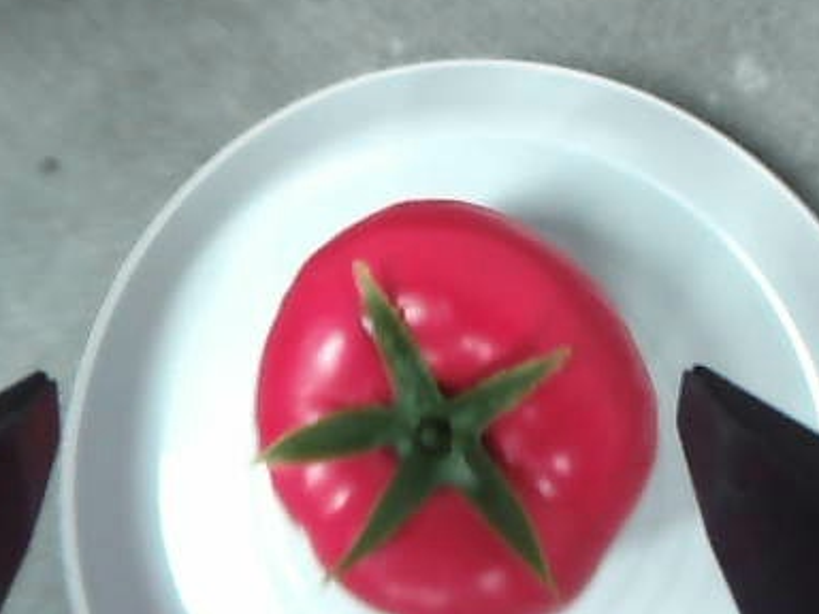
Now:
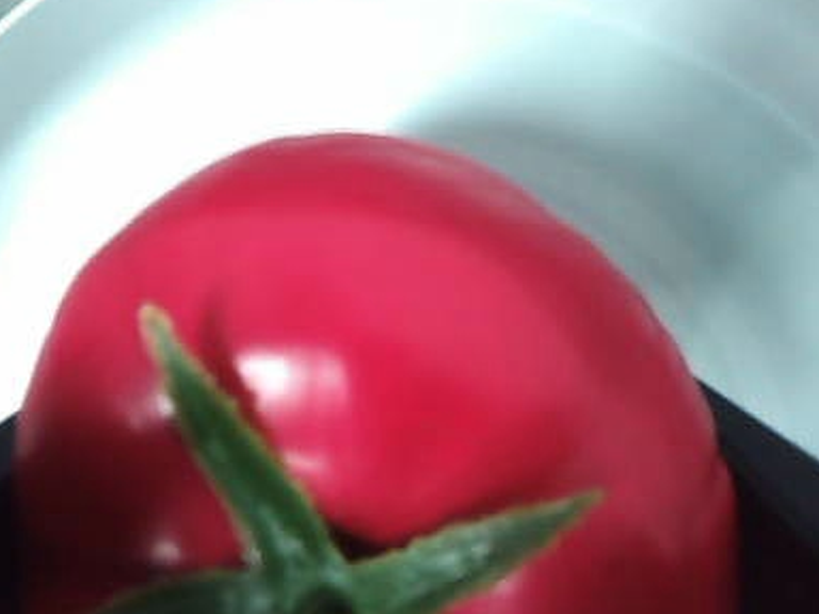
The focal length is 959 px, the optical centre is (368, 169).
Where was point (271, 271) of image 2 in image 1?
[403, 252]
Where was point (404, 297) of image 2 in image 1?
[468, 266]
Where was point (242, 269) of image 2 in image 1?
[389, 250]
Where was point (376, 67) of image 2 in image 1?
[456, 180]
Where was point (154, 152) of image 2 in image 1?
[314, 228]
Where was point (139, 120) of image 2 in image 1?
[306, 208]
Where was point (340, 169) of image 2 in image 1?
[438, 209]
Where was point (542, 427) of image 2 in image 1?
[534, 330]
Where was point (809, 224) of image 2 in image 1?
[721, 284]
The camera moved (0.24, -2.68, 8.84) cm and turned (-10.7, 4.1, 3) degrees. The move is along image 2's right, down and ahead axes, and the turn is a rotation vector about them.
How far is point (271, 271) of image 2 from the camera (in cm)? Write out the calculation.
In image 1: (403, 252)
Lens distortion: small
With the camera's turn undone = (403, 252) rotated by (10.7, -4.1, -3) degrees = (334, 72)
Disparity in y = 72 - 271 = -199 px
Pixels from centre = 72 - 169 = -97 px
Depth = (focal length * move down - pixels from centre * move ahead) / disparity = (959 * (-2.68) - (-97) * 8.84) / (-199) = (-2570.12 - (-857.48)) / (-199) = -1712.64 / (-199) = 8.6 cm
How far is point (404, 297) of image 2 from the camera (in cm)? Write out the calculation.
In image 1: (468, 266)
Lens distortion: small
With the camera's turn undone = (468, 266) rotated by (10.7, -4.1, -3) degrees = (399, 83)
Disparity in y = 83 - 297 = -214 px
Pixels from centre = 83 - 169 = -86 px
Depth = (focal length * move down - pixels from centre * move ahead) / disparity = (959 * (-2.68) - (-86) * 8.84) / (-214) = (-2570.12 - (-760.24)) / (-214) = -1809.88 / (-214) = 8.5 cm
